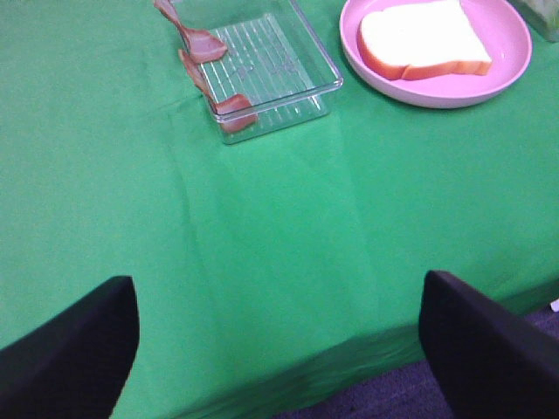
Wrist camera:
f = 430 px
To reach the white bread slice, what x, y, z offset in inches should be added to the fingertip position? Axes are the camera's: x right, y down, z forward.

(6.0, -7.7, 14.2)

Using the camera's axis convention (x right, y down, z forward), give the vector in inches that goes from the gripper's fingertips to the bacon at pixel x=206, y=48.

(-3.3, -7.8, 15.1)

